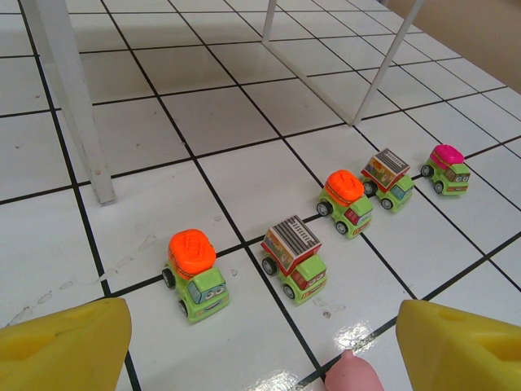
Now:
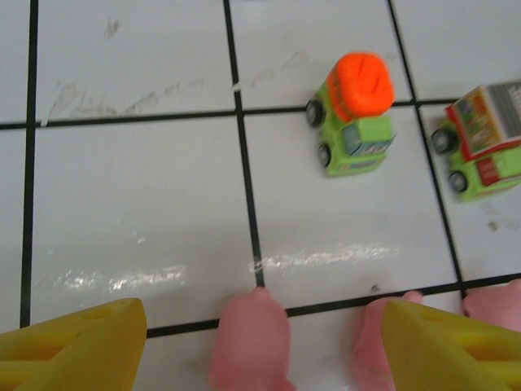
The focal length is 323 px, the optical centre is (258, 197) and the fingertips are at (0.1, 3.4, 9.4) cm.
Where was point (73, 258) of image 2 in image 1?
out of view
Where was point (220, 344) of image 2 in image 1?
out of view
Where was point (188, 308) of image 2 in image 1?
out of view
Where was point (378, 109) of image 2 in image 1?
[206, 265]
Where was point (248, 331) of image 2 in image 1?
out of view
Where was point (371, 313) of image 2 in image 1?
out of view
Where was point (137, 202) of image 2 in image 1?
out of view
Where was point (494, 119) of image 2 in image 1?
[284, 245]
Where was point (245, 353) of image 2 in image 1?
out of view
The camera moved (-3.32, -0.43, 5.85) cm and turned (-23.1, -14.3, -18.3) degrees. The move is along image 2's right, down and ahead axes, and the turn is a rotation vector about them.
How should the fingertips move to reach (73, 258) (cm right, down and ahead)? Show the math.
Same point in image 1: out of view, so can't triangulate
Depth ≈ 14.0 cm
Right of the camera = (x - centre x) * depth / focal length = (73 - 258) * 14.0 / 323 = -8.0 cm
Down from the camera = (y - centre y) * depth / focal length = (258 - 197) * 14.0 / 323 = 2.6 cm
Offset = (right, down, depth) - fingertips = (-8.0, 2.6, 14.0) - (0.1, 3.4, 9.4) = (-8.1, -0.8, 4.6) cm
Would the fingertips close on that exact spot? no
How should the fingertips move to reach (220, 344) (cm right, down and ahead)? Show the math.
Same point in image 1: out of view, so can't triangulate
Depth ≈ 12.6 cm
Right of the camera = (x - centre x) * depth / focal length = (220 - 258) * 12.6 / 323 = -1.5 cm
Down from the camera = (y - centre y) * depth / focal length = (344 - 197) * 12.6 / 323 = 5.7 cm
Offset = (right, down, depth) - fingertips = (-1.5, 5.7, 12.6) - (0.1, 3.4, 9.4) = (-1.6, 2.3, 3.2) cm
Would the fingertips close on that exact spot? no
